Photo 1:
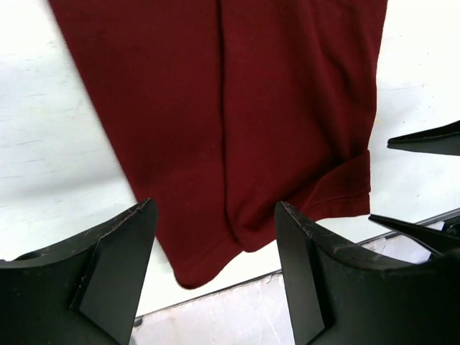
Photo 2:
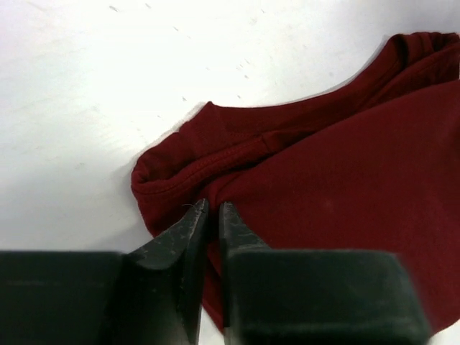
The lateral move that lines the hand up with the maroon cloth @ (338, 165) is 7.5 centimetres to the right.
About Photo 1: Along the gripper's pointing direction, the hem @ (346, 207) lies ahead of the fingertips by 5.3 centimetres.
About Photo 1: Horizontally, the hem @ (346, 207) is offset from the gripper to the right.
